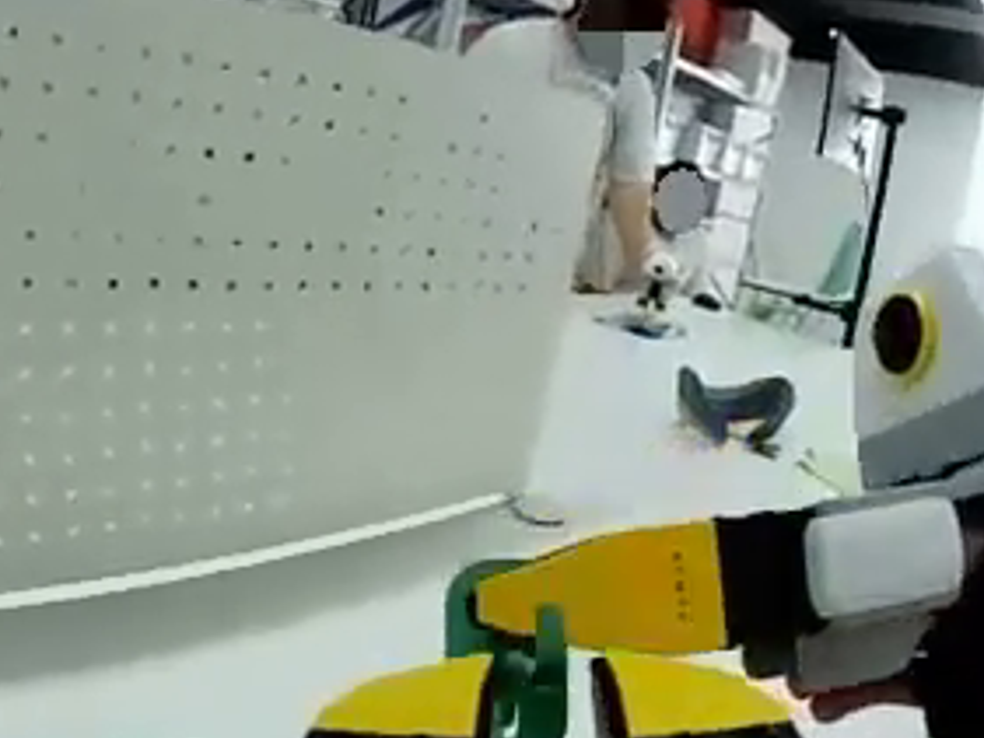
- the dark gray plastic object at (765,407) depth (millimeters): 1010
